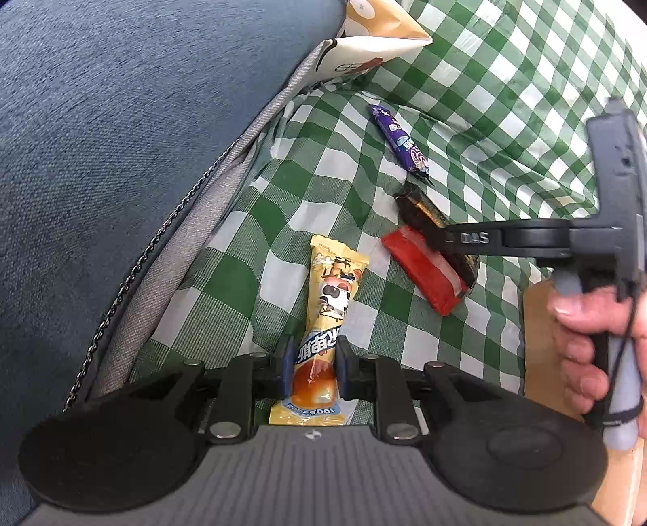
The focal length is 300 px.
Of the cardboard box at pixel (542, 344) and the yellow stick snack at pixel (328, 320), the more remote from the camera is the cardboard box.
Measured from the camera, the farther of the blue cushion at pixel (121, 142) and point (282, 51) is point (282, 51).
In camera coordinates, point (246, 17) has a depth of 10.3 centimeters.
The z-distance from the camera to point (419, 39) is 22.4 centimeters.
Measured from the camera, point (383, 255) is 23.0 centimeters away.
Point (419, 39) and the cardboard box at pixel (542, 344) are 33.3 centimeters apart.
